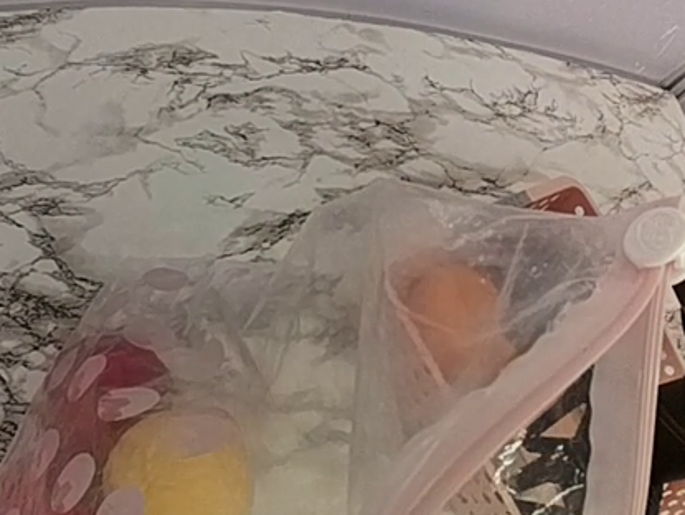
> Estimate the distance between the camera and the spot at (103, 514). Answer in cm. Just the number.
22.1
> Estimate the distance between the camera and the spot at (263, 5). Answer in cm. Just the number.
51.7
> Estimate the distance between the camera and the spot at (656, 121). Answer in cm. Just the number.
66.5
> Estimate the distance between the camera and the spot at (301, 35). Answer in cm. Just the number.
49.9
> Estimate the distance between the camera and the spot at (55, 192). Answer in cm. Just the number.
36.1
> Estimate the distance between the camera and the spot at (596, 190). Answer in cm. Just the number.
55.0
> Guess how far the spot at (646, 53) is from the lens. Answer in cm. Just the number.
67.5
